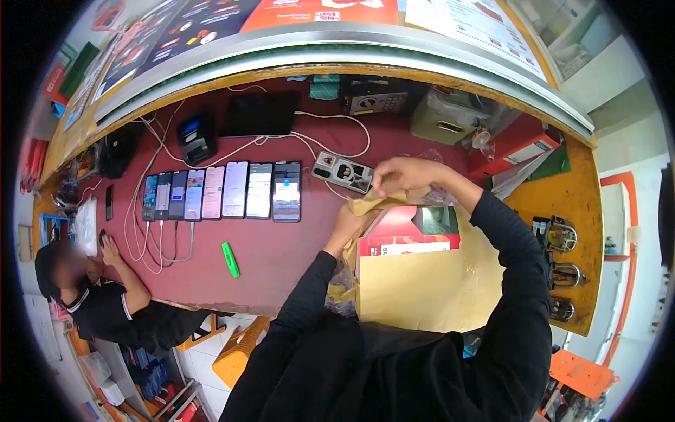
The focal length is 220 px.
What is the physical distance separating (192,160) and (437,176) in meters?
0.66

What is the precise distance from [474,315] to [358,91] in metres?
0.59

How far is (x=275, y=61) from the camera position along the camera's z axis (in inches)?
8.30

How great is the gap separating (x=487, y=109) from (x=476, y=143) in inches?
4.30

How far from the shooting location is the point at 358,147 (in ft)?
2.06

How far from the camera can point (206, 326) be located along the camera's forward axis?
3.406 ft

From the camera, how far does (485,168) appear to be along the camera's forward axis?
564 mm

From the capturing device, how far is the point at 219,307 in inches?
21.07

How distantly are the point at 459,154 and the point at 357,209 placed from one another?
431 mm

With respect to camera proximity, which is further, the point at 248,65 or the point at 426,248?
the point at 426,248

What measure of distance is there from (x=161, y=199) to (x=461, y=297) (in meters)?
0.92

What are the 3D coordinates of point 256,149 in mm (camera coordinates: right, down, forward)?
(-264, -201, 580)

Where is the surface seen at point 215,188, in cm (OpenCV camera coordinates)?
(-38.9, -8.7, 56.1)

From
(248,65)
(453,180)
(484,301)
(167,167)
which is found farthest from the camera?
(167,167)

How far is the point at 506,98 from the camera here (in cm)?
17.4

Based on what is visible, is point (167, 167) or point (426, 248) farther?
point (167, 167)

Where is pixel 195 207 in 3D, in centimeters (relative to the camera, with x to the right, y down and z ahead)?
(-46.3, -3.1, 54.9)

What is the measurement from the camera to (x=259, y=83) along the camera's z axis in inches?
22.67

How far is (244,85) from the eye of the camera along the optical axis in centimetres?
53.3

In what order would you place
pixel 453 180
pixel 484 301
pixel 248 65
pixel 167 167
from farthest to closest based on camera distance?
pixel 167 167
pixel 484 301
pixel 453 180
pixel 248 65

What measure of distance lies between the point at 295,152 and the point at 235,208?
9.18 inches

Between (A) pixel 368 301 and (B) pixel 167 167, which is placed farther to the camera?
(B) pixel 167 167

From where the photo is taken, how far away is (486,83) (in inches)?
7.64
